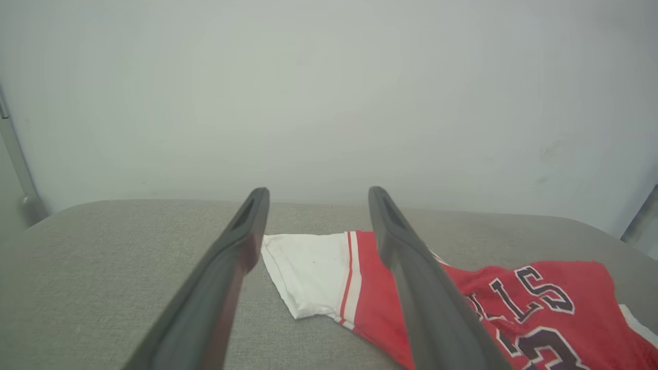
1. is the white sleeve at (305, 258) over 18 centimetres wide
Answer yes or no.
no
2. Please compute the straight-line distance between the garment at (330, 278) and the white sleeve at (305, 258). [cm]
about 4.6 centimetres
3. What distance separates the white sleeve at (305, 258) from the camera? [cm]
about 31.9 centimetres
